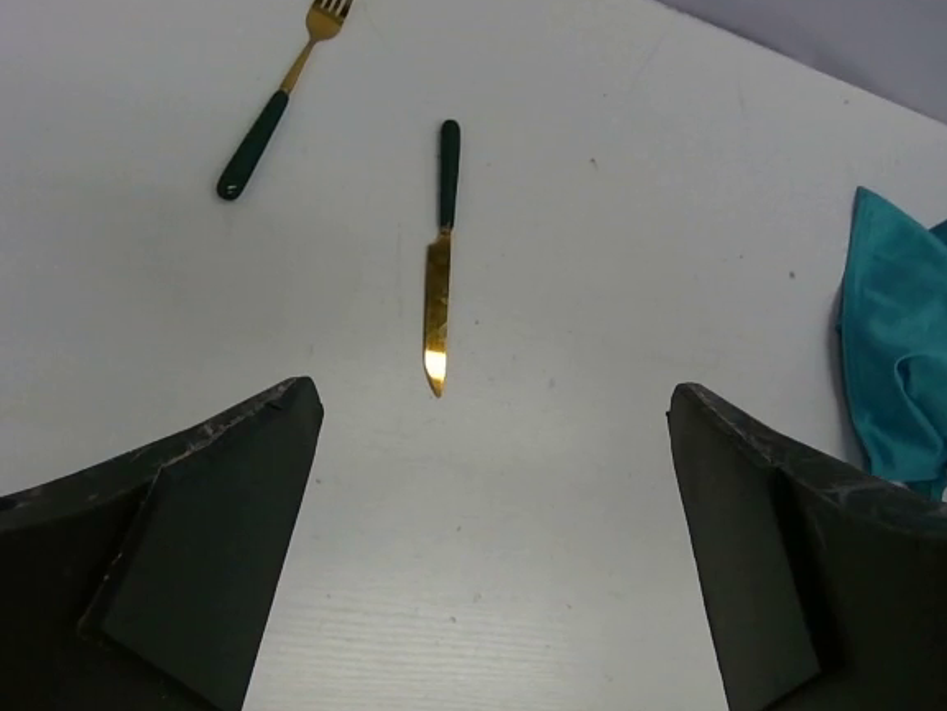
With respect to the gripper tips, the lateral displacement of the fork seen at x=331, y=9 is 12.6 centimeters left.
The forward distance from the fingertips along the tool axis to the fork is 37.5 centimeters.
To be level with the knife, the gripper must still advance 22.1 centimeters.
